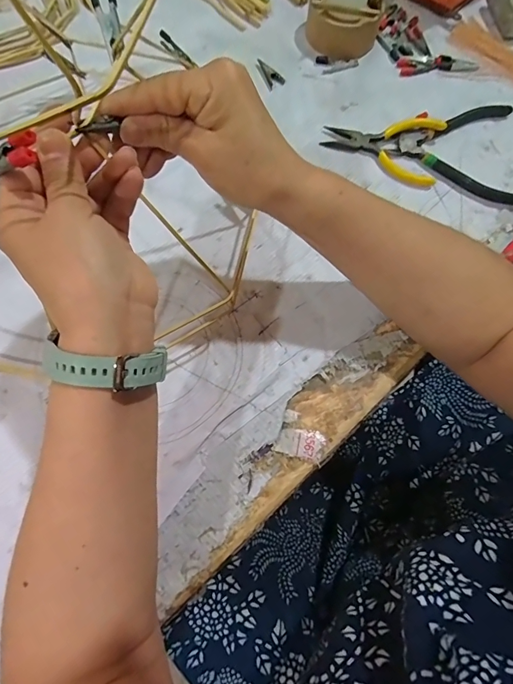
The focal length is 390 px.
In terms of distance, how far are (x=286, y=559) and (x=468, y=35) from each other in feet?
2.09

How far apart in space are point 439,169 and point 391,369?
0.22m

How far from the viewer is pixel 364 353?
0.35 m

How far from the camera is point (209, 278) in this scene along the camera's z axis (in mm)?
366

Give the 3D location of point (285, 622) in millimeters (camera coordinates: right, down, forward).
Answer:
(29, 276, 382)

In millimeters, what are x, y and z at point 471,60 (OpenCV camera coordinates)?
(247, -324, 447)

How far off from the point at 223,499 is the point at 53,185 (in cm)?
24.6

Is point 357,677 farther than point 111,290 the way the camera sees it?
Yes

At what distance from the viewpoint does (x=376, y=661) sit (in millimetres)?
230

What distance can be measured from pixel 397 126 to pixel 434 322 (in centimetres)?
23.4

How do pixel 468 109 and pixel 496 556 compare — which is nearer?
pixel 496 556

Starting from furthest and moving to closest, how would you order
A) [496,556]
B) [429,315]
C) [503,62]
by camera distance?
[503,62]
[429,315]
[496,556]

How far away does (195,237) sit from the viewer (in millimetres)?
381

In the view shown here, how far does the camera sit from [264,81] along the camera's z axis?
0.43 meters

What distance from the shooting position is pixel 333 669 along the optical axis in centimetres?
23.3

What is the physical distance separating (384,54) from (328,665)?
0.58 m

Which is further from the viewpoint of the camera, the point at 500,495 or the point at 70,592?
the point at 500,495

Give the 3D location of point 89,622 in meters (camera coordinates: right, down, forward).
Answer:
(-0.089, 0.149, 0.206)

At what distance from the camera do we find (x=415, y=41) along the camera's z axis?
0.45 m

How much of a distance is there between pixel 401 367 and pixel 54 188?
0.970ft

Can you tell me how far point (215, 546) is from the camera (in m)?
0.30

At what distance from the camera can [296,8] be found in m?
0.47

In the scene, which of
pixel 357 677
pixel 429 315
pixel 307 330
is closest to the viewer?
pixel 357 677
